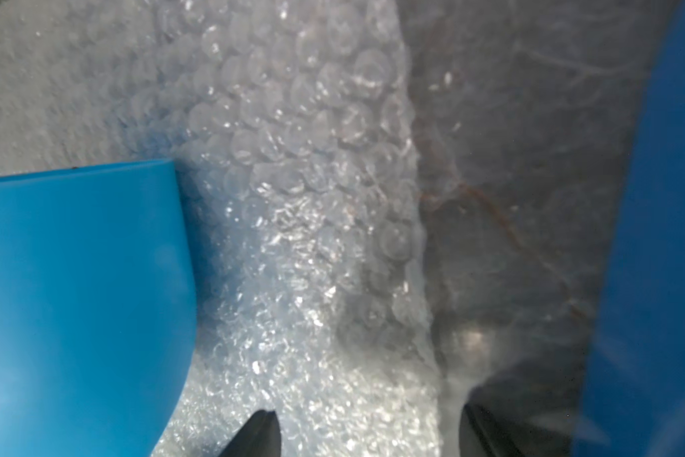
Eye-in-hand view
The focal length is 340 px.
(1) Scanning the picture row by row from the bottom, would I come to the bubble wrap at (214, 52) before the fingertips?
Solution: no
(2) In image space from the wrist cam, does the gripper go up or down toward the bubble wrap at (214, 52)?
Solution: up
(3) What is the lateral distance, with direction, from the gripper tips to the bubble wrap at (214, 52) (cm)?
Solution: 4.9 cm left
